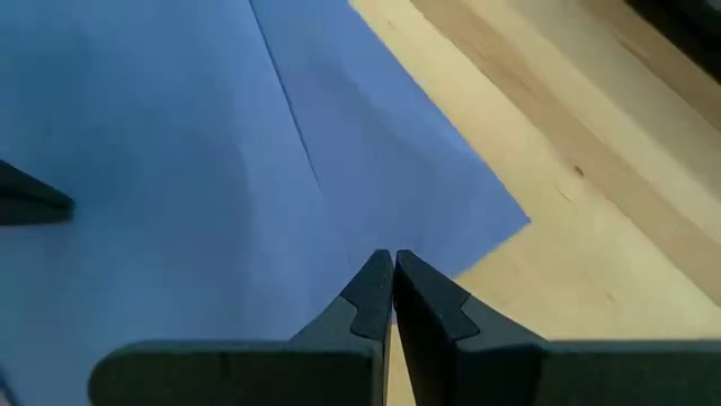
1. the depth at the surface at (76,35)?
0.184 meters
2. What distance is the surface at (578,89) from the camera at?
0.143 meters
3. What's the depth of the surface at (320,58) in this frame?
0.163 meters
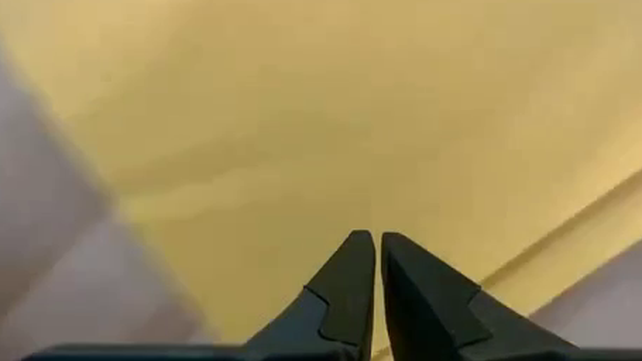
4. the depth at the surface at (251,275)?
0.154 meters
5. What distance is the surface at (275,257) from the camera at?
0.155 meters
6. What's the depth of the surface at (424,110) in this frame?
0.156 meters
